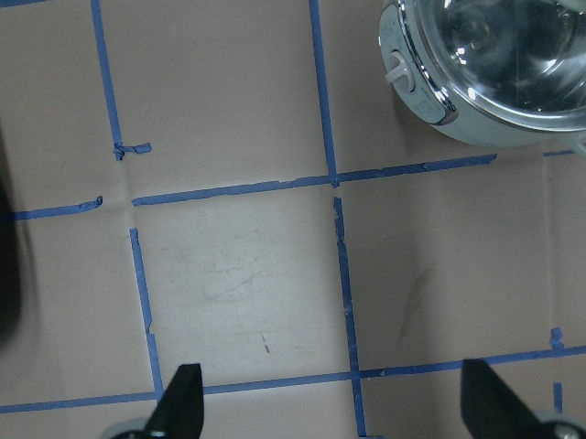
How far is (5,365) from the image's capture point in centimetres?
51.8

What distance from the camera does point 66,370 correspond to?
51.8 cm

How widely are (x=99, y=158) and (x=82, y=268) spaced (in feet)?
0.432

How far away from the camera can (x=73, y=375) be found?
0.518 m

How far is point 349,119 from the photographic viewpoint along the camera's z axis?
1.556 ft

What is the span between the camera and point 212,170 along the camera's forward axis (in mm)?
484

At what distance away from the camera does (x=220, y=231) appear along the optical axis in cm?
49.3

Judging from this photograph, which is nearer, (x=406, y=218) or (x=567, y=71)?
(x=567, y=71)

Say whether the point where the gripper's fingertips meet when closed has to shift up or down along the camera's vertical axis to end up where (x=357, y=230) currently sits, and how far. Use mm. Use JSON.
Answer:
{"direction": "up", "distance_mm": 45}

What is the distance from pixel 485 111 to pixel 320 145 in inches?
7.34

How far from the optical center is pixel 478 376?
13.3cm

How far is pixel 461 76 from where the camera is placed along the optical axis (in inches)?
13.28

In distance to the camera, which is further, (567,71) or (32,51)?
(32,51)

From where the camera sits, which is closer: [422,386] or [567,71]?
[567,71]

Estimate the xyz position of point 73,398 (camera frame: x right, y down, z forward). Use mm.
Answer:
(-276, 222, 522)

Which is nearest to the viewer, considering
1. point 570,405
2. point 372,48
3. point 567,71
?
point 567,71

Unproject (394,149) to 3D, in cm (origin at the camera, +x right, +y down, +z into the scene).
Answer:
(10.9, -7.8, 47.7)

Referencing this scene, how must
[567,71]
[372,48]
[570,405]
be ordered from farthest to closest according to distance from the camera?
[570,405] → [372,48] → [567,71]

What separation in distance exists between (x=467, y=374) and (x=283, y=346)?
388 millimetres

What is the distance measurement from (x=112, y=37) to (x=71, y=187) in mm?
176

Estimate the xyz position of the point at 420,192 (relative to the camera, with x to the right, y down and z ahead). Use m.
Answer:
(0.141, -0.030, 0.482)

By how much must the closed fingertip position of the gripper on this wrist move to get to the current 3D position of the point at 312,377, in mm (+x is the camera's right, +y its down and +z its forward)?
(7, 133, 351)

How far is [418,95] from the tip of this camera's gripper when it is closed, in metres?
0.294

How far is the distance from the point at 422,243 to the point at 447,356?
140 mm

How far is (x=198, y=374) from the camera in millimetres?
142

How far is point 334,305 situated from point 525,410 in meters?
0.391

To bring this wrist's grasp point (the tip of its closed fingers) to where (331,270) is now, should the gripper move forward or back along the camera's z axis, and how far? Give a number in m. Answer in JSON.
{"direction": "forward", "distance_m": 0.335}
